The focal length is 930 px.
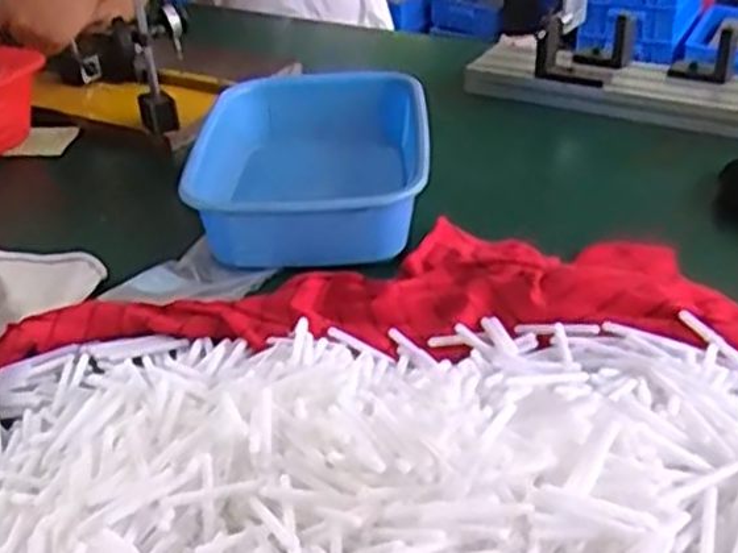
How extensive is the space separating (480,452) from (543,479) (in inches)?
1.38

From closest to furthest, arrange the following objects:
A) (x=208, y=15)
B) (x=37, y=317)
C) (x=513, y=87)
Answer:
(x=37, y=317), (x=513, y=87), (x=208, y=15)

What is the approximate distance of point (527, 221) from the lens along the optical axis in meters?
1.112

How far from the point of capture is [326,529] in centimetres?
48.7

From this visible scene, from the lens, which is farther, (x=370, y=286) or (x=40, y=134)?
(x=40, y=134)

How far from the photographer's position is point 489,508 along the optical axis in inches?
18.82

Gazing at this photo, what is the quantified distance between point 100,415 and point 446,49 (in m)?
1.118

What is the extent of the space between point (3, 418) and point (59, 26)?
583 mm

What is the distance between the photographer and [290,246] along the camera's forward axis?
75.8 cm

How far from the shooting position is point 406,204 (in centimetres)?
75.6

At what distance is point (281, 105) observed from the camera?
949 mm

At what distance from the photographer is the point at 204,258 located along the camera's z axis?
2.614 feet

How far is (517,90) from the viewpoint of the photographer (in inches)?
40.78

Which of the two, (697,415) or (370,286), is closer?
(697,415)

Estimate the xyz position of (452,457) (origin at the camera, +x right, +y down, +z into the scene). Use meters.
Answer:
(0.044, 0.096, 0.497)

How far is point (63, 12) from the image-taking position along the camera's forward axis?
1.035 meters

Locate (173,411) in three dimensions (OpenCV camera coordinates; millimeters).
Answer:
(-121, 83, 570)

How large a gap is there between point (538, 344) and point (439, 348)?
6.9 centimetres

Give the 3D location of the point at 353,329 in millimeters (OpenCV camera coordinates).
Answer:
(-11, 40, 698)

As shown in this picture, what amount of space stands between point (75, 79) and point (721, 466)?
2.994 ft

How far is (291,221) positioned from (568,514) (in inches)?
13.78

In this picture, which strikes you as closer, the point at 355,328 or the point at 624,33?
the point at 355,328

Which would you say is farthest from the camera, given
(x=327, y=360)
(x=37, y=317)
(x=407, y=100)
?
(x=407, y=100)
